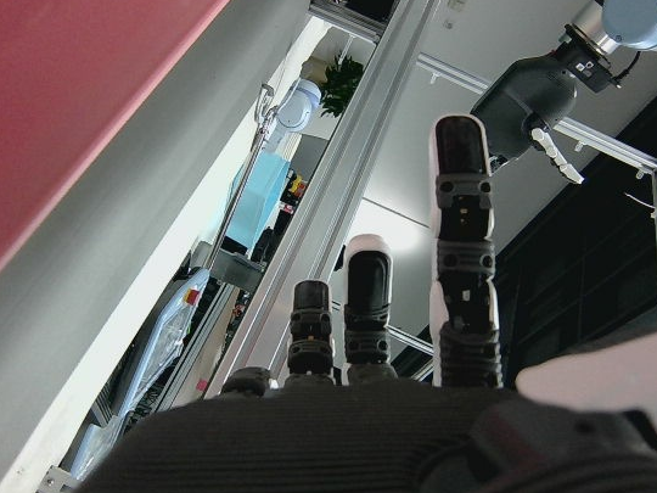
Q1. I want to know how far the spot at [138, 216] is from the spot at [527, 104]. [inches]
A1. around 20.6 inches

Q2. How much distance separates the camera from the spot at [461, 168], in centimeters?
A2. around 17.9 centimeters

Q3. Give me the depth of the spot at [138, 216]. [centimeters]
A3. around 60.8 centimeters

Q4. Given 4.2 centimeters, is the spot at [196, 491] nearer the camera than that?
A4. no

